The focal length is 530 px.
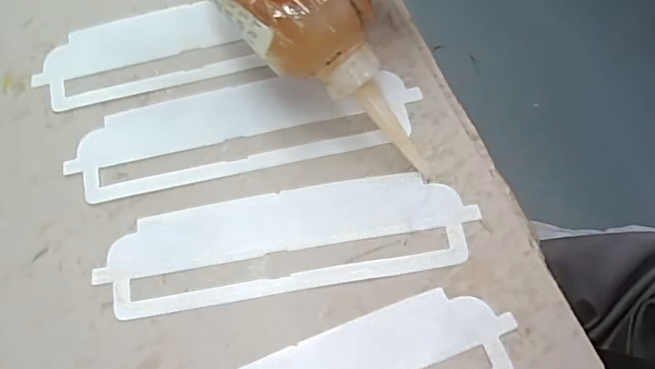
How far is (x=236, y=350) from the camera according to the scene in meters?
0.26

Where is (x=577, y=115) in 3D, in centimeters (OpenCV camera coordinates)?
(56.6, -15.8, 121.2)

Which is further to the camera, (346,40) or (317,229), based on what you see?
(317,229)

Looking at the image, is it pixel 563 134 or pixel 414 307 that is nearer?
pixel 414 307

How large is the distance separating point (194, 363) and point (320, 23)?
0.560 feet

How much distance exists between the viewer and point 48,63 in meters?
0.31

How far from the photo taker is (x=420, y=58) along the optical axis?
30.6 cm

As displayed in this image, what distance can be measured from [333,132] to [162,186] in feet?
0.32

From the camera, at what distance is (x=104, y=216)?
11.21 inches

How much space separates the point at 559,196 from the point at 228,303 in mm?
1155

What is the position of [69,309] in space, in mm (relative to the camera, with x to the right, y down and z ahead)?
(-131, 63, 270)

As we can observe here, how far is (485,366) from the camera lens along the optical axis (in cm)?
25.1

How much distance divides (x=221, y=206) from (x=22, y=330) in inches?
4.54

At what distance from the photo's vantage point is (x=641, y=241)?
1.382 feet

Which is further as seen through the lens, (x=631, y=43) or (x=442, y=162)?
(x=631, y=43)

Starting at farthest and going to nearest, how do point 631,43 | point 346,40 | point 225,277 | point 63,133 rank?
point 631,43, point 63,133, point 225,277, point 346,40

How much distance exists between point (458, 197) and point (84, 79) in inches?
8.78

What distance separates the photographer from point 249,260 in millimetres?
273

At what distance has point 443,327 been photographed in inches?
10.15

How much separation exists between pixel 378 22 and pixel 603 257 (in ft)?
0.85

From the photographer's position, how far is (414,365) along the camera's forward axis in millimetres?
254

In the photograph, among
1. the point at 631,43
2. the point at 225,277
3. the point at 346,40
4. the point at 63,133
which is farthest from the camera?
the point at 631,43

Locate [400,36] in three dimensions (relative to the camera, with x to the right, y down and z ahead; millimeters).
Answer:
(42, -86, 309)
